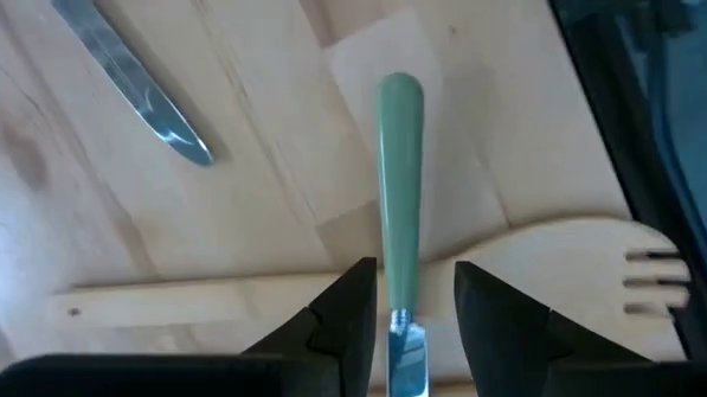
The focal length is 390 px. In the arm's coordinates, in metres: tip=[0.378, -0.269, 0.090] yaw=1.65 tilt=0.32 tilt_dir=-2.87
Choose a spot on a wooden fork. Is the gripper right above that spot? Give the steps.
Wooden fork: at (566, 267)
Where the gripper would land: (411, 256)
Gap right in the picture ≈ 0.071 m
Gap up in the picture ≈ -0.007 m
Picture right, in the arm's axes = (cos(yaw), sin(yaw)) = (cos(1.65), sin(1.65)) = (-0.079, 0.997)
Picture up, in the arm's axes = (-sin(yaw), cos(yaw)) = (-0.997, -0.079)
Move = gap right * picture right + gap up * picture up = 0.071 * (-0.079, 0.997) + (-0.007) * (-0.997, -0.079) = (0.001, 0.071) m
Goal = tip + move = (0.378, -0.269) + (0.001, 0.071) = (0.379, -0.198) m
Distance to move = sqrt(0.001^2 + 0.071^2) = 0.071 m
Lined up (within 0.02 m)? 0.071 >= 0.02, so no
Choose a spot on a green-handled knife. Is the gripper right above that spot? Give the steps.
Green-handled knife: at (399, 202)
Where the gripper would land: (411, 256)
Gap right in the picture ≈ -0.005 m
Gap up in the picture ≈ 0.023 m
Picture right, in the arm's axes = (cos(yaw), sin(yaw)) = (cos(1.65), sin(1.65)) = (-0.079, 0.997)
Picture up, in the arm's axes = (-sin(yaw), cos(yaw)) = (-0.997, -0.079)
Move = gap right * picture right + gap up * picture up = -0.005 * (-0.079, 0.997) + 0.023 * (-0.997, -0.079) = (-0.023, -0.007) m
Goal = tip + move = (0.378, -0.269) + (-0.023, -0.007) = (0.355, -0.276) m
Distance to move = sqrt((-0.023)^2 + (-0.007)^2) = 0.024 m
Lined up (within 0.02 m)? 0.024 >= 0.02, so no
